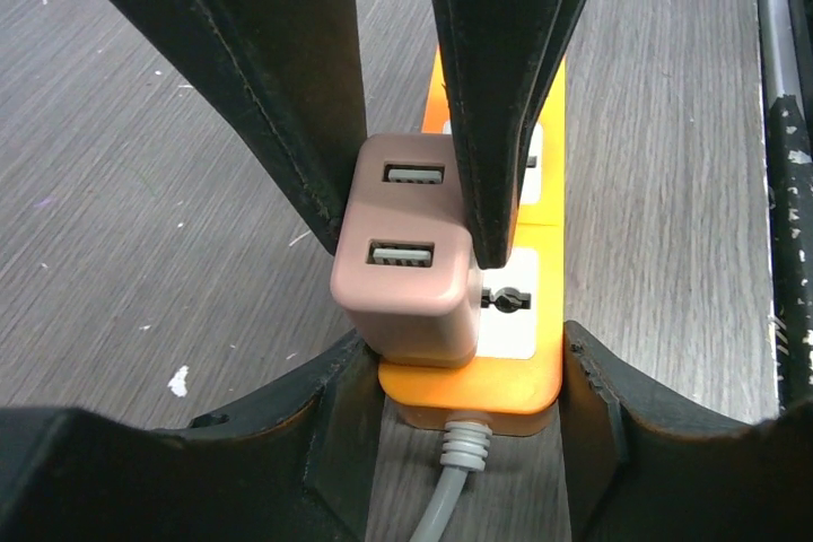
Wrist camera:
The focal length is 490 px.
Is the orange power strip positioned less than 20 mm from the arm's fingertips? Return a boolean.
false

What is the Euclidean distance from the gripper fingertips to the plug near (405, 273)? Answer in millimetres.
63

